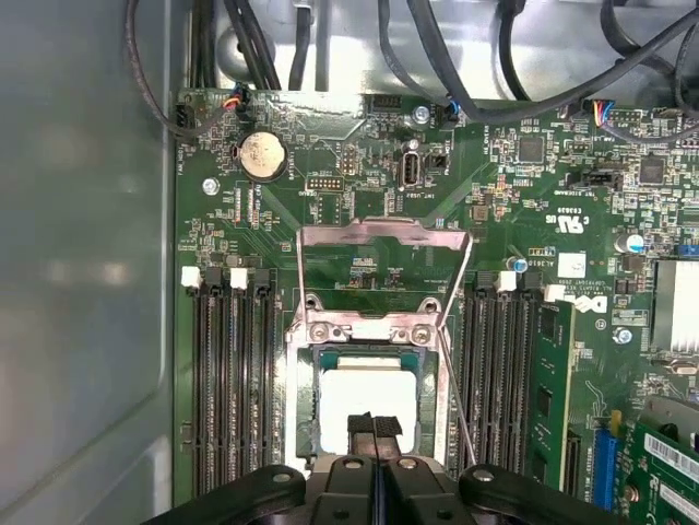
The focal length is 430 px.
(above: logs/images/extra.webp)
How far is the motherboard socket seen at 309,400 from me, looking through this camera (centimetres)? roughly 20.4 cm
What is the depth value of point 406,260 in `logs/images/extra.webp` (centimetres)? roughly 20.4 cm
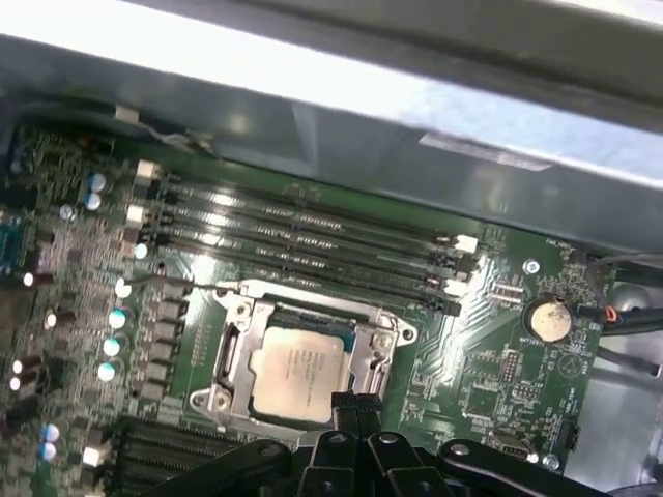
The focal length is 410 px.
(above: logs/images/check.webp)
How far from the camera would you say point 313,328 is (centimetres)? roughly 20.1 cm
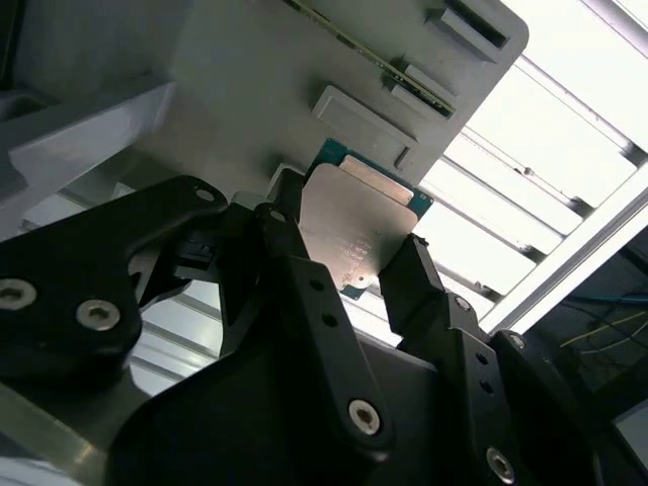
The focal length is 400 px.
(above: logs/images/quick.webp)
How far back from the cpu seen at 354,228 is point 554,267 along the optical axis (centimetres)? roughly 12.4 cm
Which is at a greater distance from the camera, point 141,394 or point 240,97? point 240,97
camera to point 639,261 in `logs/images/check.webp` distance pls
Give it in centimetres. roughly 21.9 cm
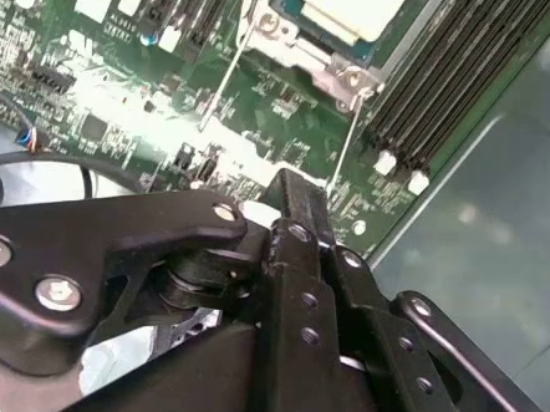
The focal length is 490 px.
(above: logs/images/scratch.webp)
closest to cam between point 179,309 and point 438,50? point 179,309
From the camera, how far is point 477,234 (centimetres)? roughly 21.8 cm
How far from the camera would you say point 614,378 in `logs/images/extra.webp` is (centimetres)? roughly 20.9 cm
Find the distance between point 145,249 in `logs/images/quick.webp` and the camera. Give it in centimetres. roughly 8.3 cm
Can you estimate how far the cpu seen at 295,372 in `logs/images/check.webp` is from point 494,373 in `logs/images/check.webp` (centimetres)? roughly 10.2 cm
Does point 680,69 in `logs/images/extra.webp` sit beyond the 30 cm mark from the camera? no
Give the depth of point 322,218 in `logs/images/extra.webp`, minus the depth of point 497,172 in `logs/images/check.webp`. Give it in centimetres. 8.9 cm
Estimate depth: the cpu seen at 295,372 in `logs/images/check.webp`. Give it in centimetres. roughly 19.9 cm
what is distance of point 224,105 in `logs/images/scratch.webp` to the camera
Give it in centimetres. roughly 24.6 cm
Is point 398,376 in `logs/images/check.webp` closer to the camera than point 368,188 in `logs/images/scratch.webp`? yes
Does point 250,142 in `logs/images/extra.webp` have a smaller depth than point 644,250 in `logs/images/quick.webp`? yes
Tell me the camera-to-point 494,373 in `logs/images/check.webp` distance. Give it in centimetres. roughly 20.9 cm
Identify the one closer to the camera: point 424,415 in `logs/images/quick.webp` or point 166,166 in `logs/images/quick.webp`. point 424,415 in `logs/images/quick.webp`
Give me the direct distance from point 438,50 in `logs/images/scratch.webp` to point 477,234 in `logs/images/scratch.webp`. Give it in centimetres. roughly 8.9 cm
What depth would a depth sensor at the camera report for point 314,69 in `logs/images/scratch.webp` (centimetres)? roughly 23.1 cm
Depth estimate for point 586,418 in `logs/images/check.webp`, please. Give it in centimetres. roughly 22.5 cm
